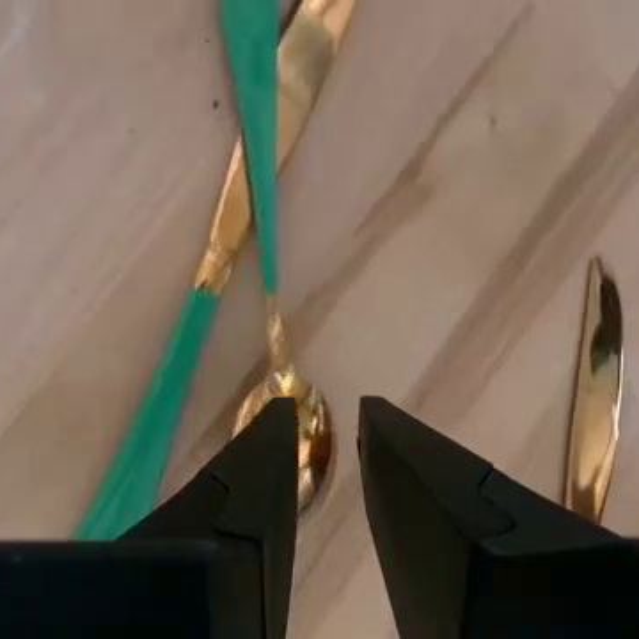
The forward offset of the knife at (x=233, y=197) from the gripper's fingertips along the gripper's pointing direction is 8 cm.
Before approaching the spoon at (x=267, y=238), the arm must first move 1 cm left and 2 cm up.
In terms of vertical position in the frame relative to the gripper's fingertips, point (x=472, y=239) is further up.
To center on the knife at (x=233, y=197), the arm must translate left.
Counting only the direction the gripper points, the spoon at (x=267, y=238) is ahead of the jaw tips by 8 cm.
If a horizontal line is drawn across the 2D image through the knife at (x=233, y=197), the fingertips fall below it.
